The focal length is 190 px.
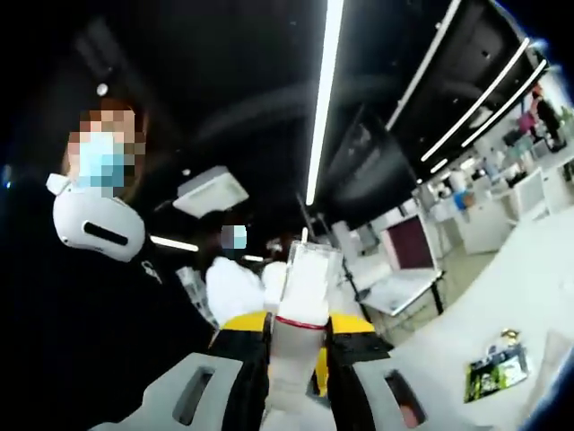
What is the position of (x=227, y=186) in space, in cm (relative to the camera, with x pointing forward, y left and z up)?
(252.2, 100.9, 55.1)

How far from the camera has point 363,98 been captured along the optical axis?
2226 millimetres

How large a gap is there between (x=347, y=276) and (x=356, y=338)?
4.692ft

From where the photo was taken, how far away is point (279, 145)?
8.625 feet

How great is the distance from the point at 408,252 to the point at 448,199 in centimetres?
265.0

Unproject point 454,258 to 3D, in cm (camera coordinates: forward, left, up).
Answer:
(244.1, -269.0, -56.9)

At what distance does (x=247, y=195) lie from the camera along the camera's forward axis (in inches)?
119.60

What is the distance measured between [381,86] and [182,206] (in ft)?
11.116

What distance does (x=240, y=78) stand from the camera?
145.4 centimetres

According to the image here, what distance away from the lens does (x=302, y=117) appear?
2.265 m

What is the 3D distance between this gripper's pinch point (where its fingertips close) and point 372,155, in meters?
0.641

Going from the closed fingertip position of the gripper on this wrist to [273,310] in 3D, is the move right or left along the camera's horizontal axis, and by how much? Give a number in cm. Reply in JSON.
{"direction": "left", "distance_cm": 4.1}

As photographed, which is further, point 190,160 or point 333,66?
point 190,160

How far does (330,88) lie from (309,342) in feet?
6.952

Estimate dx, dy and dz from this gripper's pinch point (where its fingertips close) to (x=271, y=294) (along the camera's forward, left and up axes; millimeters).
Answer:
(87, 44, -27)

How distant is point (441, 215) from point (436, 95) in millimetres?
2286

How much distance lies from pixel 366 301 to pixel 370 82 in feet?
8.854

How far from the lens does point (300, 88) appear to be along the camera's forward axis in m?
1.815

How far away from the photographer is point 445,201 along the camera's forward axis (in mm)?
2488

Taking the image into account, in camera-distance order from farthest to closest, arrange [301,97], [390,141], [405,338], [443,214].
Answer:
[443,214] > [301,97] > [405,338] > [390,141]

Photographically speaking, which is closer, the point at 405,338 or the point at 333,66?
the point at 333,66

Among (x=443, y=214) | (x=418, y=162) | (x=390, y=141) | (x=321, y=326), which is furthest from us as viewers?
(x=418, y=162)

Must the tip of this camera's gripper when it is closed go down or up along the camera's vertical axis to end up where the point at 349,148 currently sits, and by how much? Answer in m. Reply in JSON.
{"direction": "up", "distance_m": 0.394}

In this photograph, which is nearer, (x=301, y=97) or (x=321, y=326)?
(x=321, y=326)

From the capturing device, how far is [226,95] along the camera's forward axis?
157.4cm

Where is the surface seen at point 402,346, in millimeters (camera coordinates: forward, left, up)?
(454, -334, -390)

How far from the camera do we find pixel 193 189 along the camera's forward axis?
2.261 meters
